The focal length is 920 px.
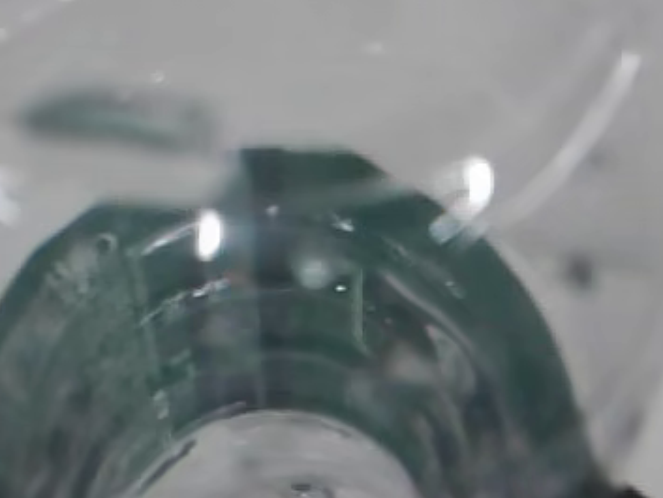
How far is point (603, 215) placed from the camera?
1.581 ft

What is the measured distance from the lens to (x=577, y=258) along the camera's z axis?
477 mm

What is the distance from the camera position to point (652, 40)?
45.3cm

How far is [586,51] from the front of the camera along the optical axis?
457 millimetres

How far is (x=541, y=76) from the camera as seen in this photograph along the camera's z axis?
1.515ft

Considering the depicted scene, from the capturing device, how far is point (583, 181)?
47.6 centimetres

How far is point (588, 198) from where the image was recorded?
0.48 metres
